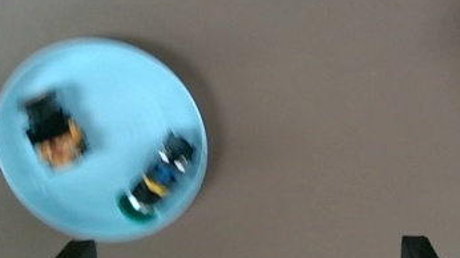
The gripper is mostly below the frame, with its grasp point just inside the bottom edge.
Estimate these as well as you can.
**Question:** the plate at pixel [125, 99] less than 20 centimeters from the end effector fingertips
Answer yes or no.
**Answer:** No.

